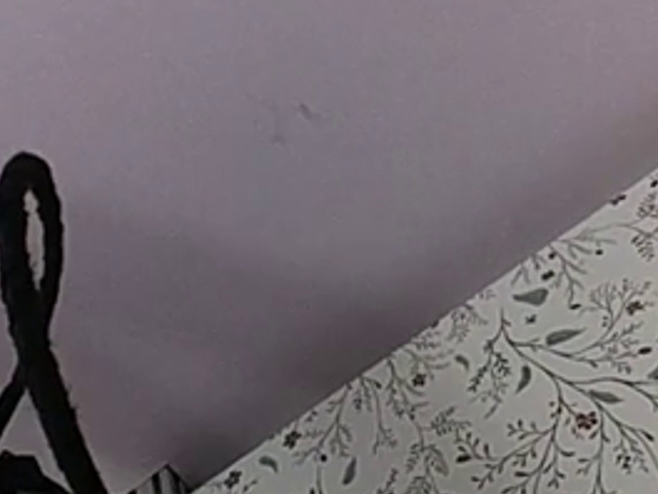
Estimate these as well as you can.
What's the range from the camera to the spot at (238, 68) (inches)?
Approximately 25.9 in.
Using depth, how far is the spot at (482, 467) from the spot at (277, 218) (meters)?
It's about 0.273 m.
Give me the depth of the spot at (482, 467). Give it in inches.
About 22.5 in from the camera.
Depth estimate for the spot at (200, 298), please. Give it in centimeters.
Depth: 72.6 cm.
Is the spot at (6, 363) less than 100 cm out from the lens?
Yes.
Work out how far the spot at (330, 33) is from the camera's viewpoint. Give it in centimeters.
Looks like 66.3 cm.
